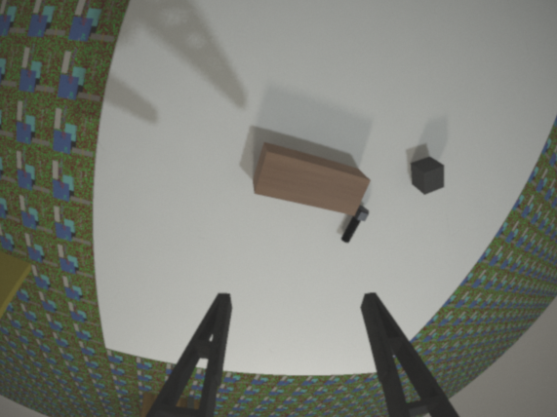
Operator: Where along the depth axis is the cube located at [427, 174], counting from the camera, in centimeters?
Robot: 22.6 cm
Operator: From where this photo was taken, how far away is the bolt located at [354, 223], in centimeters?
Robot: 25.7 cm
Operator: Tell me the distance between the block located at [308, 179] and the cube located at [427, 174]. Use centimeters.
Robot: 11.4 cm
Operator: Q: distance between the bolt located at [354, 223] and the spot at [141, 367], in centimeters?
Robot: 188.5 cm
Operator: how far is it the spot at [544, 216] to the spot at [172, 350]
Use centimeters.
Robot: 235.5 cm
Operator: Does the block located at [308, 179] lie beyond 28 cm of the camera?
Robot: no
